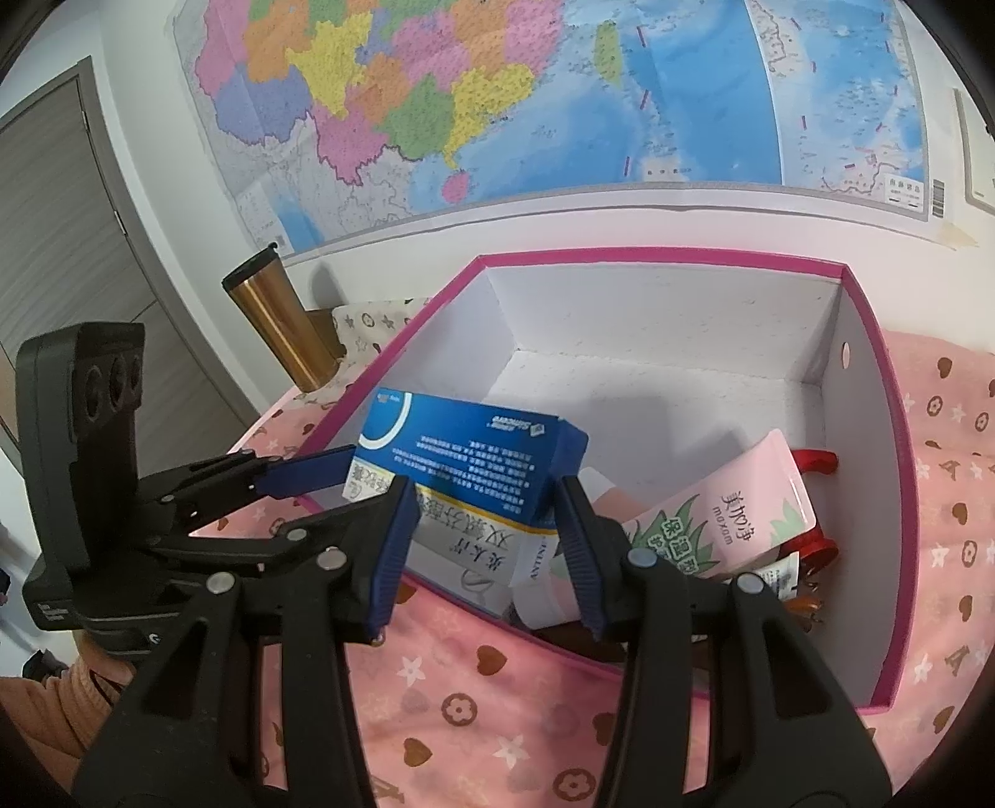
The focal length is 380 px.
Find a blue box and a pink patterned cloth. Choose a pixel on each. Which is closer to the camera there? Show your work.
Blue box: pixel (485, 467), depth ≈ 12.9 cm
Pink patterned cloth: pixel (471, 711), depth ≈ 15.4 cm
Comparison: 12.9 < 15.4
Answer: blue box
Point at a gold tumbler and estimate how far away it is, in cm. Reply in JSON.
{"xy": [260, 290], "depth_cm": 39.3}
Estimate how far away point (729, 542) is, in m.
0.130
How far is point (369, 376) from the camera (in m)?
0.240
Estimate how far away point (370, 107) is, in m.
0.290
